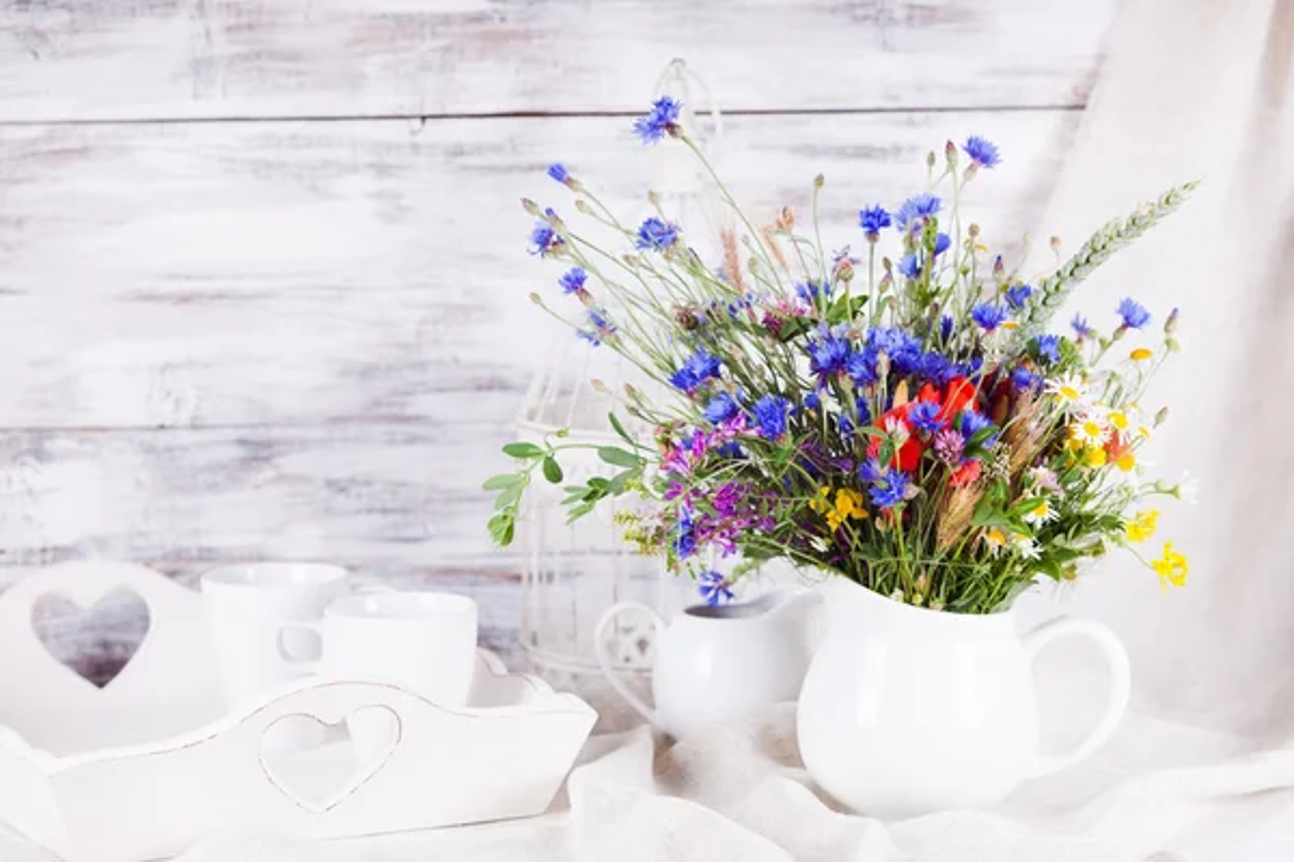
Prompt: How long is it, the heart-shaped cutout @ (328, 755)? Answer in a sentence.
Response: The object referred to as the heart-shaped cutout @ (328, 755) is roughly 8.4 centimeters long.

Prompt: Please work out how wide the white cup with handle @ (397, 654) is. Answer in a sentence.
Response: The physical width of the white cup with handle @ (397, 654) comes out to 10.2 centimeters.

Prompt: Do you know how wide the pitcher handle @ (1116, 686) is? Answer in a sentence.
Response: The real width of the pitcher handle @ (1116, 686) is roughly 5.8 centimeters.

Prompt: Determine the physical width of the wheat stalk @ (1096, 257). Answer in a sentence.
Response: To fit around the wheat stalk @ (1096, 257), the fingers should spread 1.3 centimeters.

Prompt: From the camera's point of view, which is nearer: the heart-shaped cutout @ (328, 755) or the wheat stalk @ (1096, 257)? Answer in a sentence.
Response: Looking at the heart-shaped cutout @ (328, 755) and the wheat stalk @ (1096, 257), what sits nearer the lens is the wheat stalk.

Prompt: how far apart the white ceramic pitcher @ (932, 703) and the pitcher handle @ (1116, 686)
Answer in a sentence.
Response: The distance separating the white ceramic pitcher @ (932, 703) and the pitcher handle @ (1116, 686) is roughly 11.6 centimeters.

